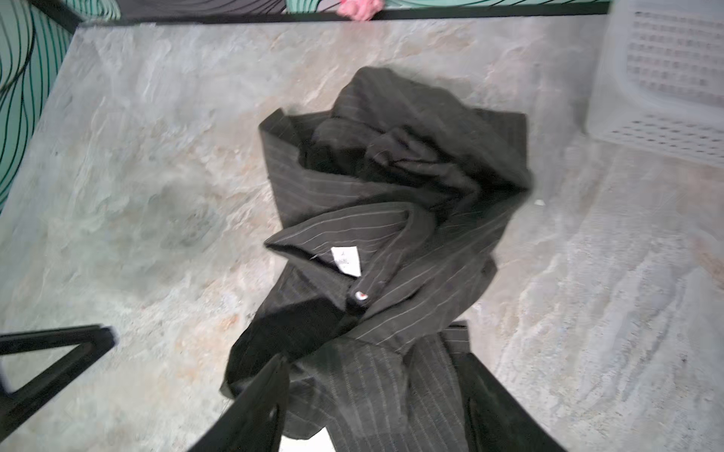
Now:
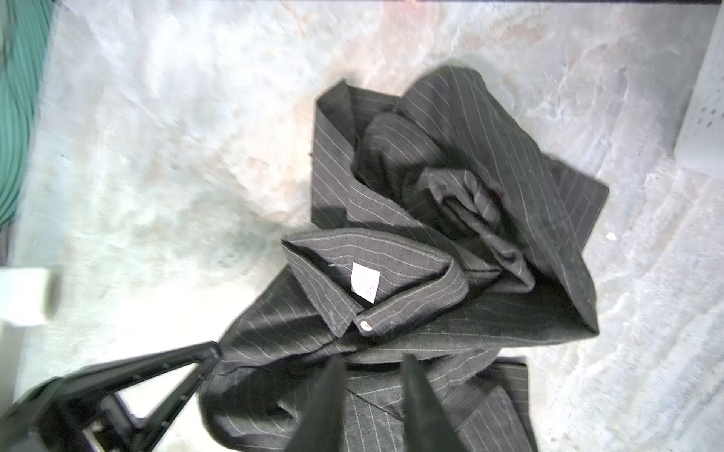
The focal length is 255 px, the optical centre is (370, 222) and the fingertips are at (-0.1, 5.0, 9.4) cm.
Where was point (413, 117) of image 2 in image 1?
[347, 115]
